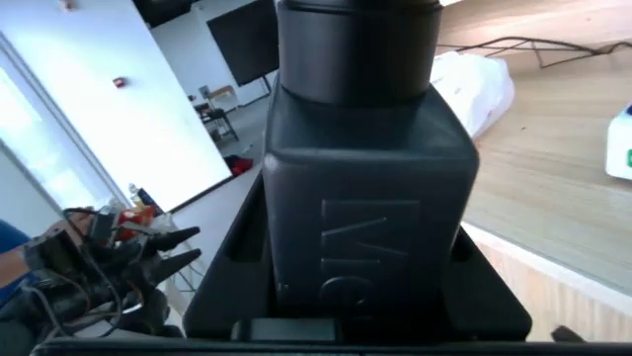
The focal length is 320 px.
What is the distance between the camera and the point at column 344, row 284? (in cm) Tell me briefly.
About 6.9 centimeters from the camera.
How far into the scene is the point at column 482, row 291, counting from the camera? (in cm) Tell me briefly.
It's 7.3 centimeters away.
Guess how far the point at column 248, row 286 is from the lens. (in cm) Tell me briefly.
The camera is 7.2 centimeters from the point at column 248, row 286.
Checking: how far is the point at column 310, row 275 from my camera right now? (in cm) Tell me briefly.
Maybe 6.7 centimeters.
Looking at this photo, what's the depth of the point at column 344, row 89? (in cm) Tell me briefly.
Its depth is about 6.2 centimeters.
